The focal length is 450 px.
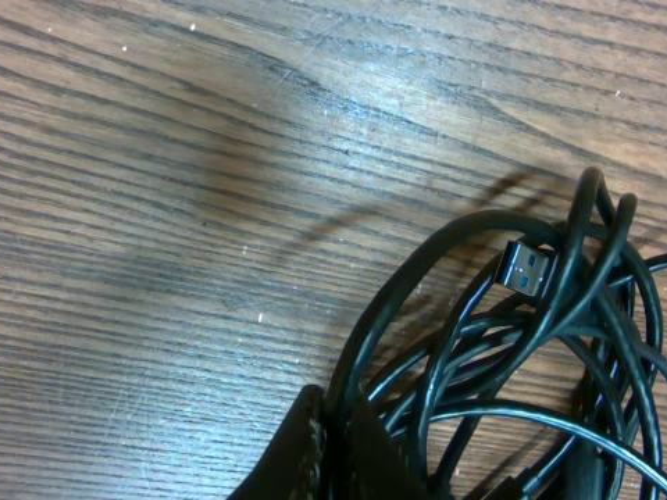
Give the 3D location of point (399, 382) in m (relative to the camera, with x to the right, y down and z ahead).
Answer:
(0.023, 0.045, 0.154)

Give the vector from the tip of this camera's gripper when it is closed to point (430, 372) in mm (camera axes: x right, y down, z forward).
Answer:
(28, 2, 37)

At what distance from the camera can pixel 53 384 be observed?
142 mm

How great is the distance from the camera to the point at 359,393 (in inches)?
3.50

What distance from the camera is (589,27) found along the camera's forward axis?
0.14 metres

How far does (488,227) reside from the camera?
0.433 feet

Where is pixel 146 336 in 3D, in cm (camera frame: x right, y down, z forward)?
(-5.9, 2.7, 14.3)

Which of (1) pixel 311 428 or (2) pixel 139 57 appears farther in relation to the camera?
(2) pixel 139 57

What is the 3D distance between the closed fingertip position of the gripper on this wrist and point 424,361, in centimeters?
6.7

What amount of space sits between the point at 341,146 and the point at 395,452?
0.312ft

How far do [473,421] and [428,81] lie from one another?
0.374 feet

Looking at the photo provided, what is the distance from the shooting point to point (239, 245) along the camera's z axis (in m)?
0.14

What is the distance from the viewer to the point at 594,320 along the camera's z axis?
142 mm

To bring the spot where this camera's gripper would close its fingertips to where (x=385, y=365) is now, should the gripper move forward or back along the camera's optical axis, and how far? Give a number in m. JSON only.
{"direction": "forward", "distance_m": 0.053}

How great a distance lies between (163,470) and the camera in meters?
0.15

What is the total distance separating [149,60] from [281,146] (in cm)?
4.3

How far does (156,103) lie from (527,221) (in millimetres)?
113

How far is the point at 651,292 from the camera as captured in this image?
14.9 centimetres

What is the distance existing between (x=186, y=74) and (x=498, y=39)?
0.09 m

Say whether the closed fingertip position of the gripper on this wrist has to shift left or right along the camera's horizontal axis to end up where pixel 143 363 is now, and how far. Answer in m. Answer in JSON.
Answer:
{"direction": "left", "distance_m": 0.061}

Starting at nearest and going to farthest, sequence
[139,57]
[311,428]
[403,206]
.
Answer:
[311,428] < [139,57] < [403,206]

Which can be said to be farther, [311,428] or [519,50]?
[519,50]

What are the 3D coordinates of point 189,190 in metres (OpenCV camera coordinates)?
(-0.043, -0.018, 0.135)

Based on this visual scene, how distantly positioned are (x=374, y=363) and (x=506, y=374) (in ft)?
0.14

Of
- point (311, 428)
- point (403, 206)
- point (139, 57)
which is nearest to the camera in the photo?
point (311, 428)

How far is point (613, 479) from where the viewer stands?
16.1 centimetres
